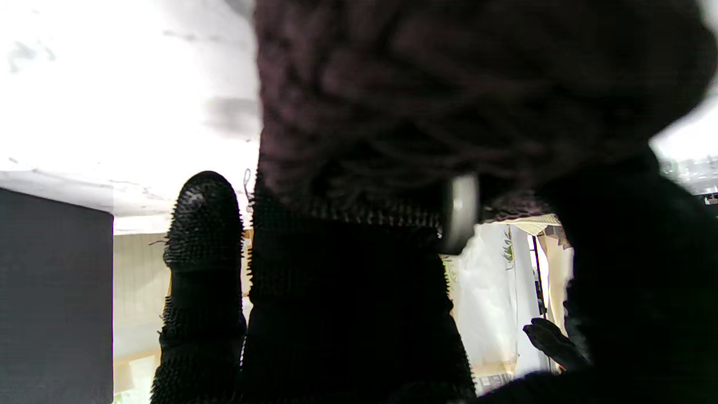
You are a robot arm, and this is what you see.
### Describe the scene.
A dark, chunky woven or knitted-looking item fills the upper middle of the view, close to black, bumpy gripper fingers. A small pale, shiny piece is in front of it. Behind are a bright white area, a plain dark grey panel at the left and parts of a room.

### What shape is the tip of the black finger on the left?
Its tip is rounded.

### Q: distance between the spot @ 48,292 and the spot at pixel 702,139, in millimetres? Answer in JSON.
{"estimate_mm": 393}

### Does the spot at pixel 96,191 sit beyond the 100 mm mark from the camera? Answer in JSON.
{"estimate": true}

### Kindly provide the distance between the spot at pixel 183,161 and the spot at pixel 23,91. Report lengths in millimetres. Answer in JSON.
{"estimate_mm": 66}

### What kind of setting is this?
A bright indoor room

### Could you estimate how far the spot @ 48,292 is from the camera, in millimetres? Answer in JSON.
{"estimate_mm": 172}

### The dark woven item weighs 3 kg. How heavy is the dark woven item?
The dark woven item weighs 3 kg.

